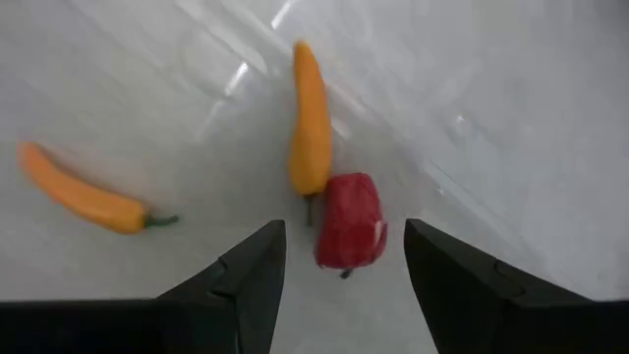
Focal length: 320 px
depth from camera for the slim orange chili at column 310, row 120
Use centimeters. approx. 11.3 centimeters
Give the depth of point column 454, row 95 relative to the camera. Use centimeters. approx. 12.6 centimeters
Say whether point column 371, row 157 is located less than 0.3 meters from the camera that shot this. yes
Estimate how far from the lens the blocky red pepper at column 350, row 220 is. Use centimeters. approx. 11.4 centimeters
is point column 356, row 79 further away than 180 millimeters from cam no
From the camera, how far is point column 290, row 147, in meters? approx. 0.126 meters
